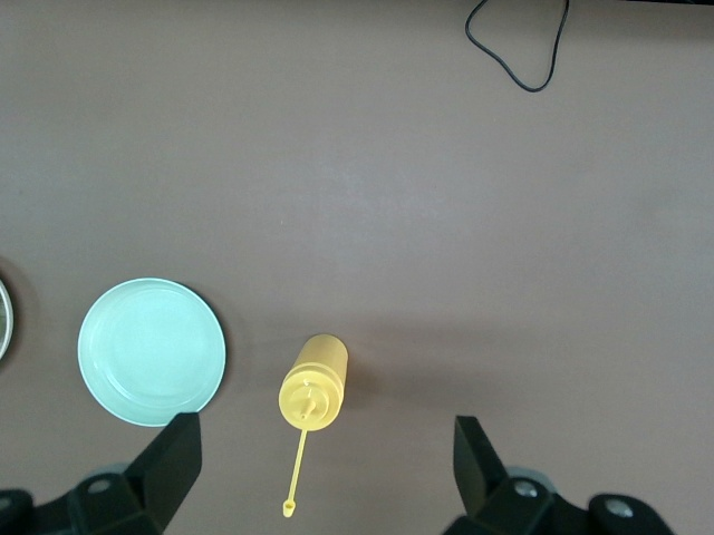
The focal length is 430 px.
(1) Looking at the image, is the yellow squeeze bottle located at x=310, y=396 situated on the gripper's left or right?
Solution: left
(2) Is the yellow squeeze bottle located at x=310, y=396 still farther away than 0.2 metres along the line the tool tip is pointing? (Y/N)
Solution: Y
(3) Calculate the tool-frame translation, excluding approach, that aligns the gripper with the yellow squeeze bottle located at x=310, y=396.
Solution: 0.033 metres to the left; 0.088 metres down
